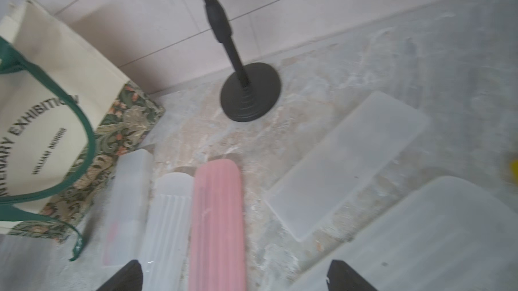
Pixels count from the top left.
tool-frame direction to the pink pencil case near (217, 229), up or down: down
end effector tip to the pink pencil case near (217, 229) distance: 7.4in
